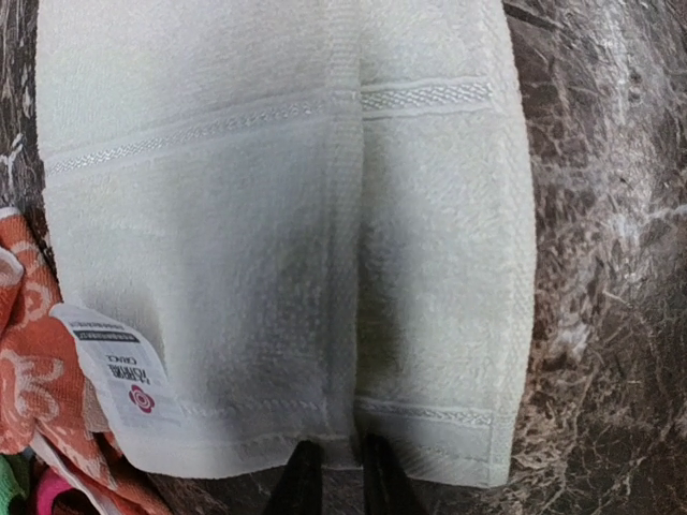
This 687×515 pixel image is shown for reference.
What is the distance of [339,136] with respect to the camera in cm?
6.8

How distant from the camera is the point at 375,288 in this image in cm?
7.5

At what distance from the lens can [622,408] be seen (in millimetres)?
65

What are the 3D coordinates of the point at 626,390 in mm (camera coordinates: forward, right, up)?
(64, 69, -31)

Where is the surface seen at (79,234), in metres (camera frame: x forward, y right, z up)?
(0.089, -0.074, 0.007)

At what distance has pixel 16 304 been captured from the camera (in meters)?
0.131

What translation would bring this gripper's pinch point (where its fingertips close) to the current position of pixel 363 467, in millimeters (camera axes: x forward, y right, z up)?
(-15, 4, 5)

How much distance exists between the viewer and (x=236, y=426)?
94mm

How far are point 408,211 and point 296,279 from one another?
0.028 m

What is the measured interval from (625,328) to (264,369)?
0.085 meters

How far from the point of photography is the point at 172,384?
0.093m

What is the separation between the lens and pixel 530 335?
6.9 cm

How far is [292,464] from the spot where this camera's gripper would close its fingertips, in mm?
24

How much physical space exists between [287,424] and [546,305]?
7.1 cm

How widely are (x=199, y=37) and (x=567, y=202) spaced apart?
0.084 meters

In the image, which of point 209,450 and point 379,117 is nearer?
point 379,117

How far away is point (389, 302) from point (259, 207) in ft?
0.109

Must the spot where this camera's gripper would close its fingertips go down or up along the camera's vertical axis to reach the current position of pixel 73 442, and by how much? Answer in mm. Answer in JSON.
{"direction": "down", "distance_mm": 37}

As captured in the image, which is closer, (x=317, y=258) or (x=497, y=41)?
(x=497, y=41)

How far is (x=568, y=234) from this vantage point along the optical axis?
0.203 feet

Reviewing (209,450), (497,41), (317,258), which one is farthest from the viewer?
(209,450)

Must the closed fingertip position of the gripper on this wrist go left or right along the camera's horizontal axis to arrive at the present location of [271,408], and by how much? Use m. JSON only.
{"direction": "left", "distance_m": 0.019}

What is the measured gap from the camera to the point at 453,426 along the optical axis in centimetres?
7.5

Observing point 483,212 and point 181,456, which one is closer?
point 483,212

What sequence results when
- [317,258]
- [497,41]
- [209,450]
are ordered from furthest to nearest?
[209,450] > [317,258] > [497,41]

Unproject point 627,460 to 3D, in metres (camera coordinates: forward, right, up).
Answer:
(0.067, 0.080, -0.055)
